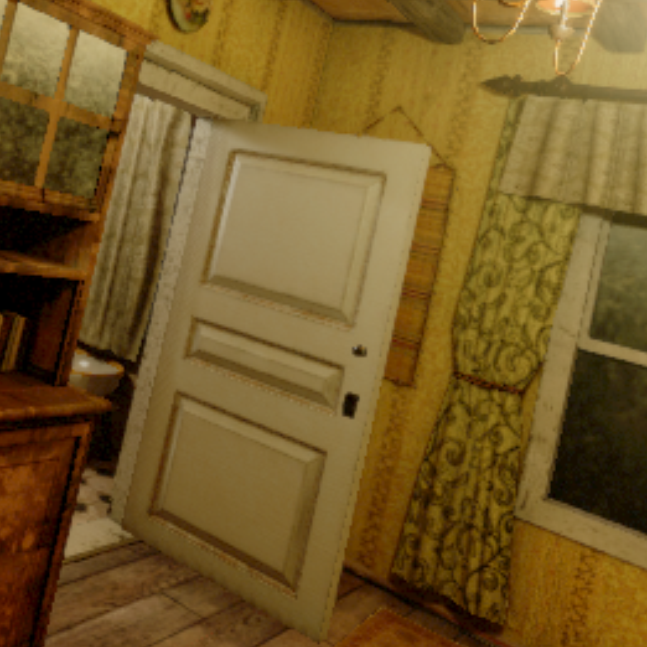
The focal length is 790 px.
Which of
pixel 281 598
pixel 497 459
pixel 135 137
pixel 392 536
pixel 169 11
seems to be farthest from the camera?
pixel 135 137

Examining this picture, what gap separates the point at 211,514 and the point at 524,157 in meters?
2.22

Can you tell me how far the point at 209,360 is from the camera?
386cm

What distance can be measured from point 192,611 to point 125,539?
58 cm

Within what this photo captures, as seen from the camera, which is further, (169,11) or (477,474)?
(477,474)

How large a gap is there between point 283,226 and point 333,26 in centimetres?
157

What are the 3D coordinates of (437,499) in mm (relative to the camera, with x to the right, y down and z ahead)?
(497, 787, 4136)

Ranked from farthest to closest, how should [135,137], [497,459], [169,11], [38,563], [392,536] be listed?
[135,137]
[392,536]
[497,459]
[169,11]
[38,563]

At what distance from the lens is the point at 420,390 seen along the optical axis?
14.1ft

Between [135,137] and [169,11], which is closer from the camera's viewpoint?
[169,11]

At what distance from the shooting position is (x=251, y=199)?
12.3ft

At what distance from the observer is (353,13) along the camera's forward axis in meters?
4.33

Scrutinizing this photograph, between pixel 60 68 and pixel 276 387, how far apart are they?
1.88m

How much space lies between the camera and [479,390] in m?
4.10

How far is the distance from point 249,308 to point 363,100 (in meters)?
1.49

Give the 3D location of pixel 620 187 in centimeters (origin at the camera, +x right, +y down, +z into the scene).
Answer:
(128, -63, 372)

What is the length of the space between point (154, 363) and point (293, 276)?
91cm

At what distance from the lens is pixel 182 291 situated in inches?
154

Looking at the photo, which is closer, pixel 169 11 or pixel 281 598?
pixel 169 11

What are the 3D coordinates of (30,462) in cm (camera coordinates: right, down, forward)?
(-90, 42, 243)

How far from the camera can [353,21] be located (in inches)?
176

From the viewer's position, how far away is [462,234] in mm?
4202

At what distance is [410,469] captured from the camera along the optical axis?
4.33 metres
